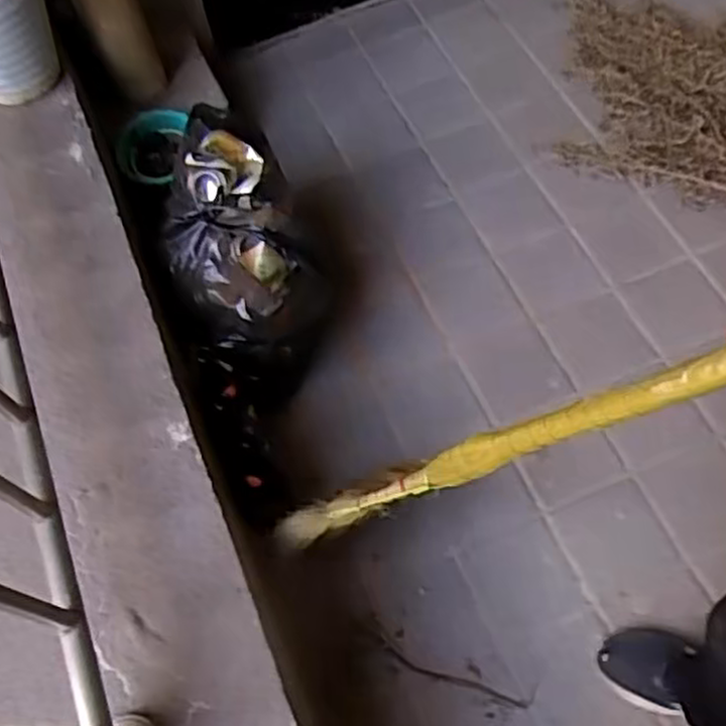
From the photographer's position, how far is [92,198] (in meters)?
1.210

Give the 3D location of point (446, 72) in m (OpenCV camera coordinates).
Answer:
(0.193, -0.678, 1.823)

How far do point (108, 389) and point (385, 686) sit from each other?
2.023 ft

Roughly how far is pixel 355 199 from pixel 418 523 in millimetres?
676

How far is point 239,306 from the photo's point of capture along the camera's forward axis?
118.5 cm

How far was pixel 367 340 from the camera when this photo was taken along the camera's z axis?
1395 mm

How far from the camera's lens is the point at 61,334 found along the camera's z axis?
110.2 cm

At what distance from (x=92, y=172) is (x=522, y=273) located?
805 mm

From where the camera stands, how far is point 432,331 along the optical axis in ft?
4.695

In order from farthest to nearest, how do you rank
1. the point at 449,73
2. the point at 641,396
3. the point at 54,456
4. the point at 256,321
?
1. the point at 449,73
2. the point at 256,321
3. the point at 54,456
4. the point at 641,396

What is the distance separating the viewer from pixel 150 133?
151.3 centimetres

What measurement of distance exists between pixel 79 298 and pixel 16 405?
25.0cm

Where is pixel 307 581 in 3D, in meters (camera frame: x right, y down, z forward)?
(-0.088, 0.341, 1.222)

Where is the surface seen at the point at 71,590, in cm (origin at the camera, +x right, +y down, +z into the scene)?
(-33.4, 26.0, 88.0)

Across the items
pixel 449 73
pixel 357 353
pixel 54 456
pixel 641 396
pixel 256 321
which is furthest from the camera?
pixel 449 73

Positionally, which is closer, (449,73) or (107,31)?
(107,31)

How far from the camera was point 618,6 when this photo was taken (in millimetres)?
1850

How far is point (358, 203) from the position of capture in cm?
158.3

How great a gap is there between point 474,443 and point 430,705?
0.523 m

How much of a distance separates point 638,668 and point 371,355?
0.636m

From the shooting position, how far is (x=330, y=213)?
1.528 metres

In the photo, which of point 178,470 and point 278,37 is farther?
point 278,37

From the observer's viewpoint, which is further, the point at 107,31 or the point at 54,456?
the point at 107,31
